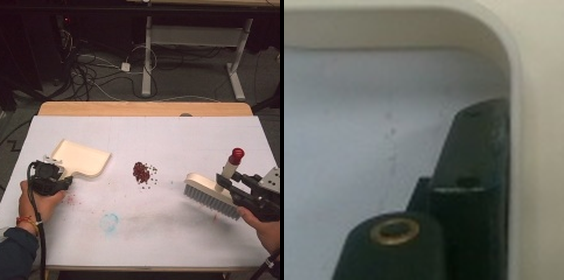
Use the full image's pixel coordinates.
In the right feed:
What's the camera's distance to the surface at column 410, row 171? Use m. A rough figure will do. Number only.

0.11

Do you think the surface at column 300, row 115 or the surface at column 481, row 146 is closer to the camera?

surface at column 481, row 146

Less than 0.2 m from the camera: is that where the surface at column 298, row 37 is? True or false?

true

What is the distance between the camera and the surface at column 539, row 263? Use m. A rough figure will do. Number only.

0.09

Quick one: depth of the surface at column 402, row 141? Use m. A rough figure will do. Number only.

0.12

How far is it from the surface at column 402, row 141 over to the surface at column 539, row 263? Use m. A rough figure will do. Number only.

0.04

